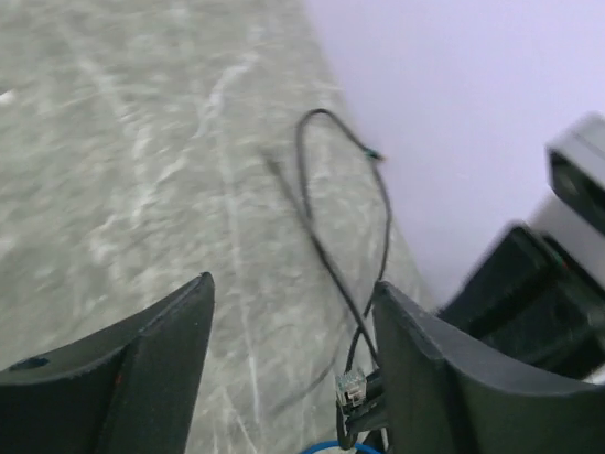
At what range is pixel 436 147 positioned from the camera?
771mm

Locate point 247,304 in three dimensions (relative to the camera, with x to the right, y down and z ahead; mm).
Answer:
(-54, 76, 423)

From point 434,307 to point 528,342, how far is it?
642 mm

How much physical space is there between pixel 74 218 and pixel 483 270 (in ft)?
0.918

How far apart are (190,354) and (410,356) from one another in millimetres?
62

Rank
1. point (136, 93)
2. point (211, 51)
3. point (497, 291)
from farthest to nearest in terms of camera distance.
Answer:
1. point (211, 51)
2. point (136, 93)
3. point (497, 291)

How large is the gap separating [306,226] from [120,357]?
48.1 cm

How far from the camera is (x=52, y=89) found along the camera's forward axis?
0.342 meters

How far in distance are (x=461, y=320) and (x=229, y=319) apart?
0.243 m

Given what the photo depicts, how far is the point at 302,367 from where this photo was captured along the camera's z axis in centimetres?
45.1

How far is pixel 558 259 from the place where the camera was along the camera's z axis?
195 mm

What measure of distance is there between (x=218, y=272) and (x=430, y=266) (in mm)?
520

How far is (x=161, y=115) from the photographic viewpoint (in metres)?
0.427

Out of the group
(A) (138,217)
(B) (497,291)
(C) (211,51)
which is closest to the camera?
(B) (497,291)

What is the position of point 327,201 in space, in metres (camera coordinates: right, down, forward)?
(0.037, -0.037, 0.626)

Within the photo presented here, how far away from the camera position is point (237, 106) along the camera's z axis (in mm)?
534

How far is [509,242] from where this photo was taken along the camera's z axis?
20.2 cm

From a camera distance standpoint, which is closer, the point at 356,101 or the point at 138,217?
the point at 138,217

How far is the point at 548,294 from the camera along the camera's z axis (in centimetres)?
18.6

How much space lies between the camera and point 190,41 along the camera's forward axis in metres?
0.508

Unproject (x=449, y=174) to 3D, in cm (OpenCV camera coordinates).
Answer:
(26.2, -9.3, 76.8)

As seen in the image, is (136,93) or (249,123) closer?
(136,93)

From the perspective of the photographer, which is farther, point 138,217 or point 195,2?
point 195,2
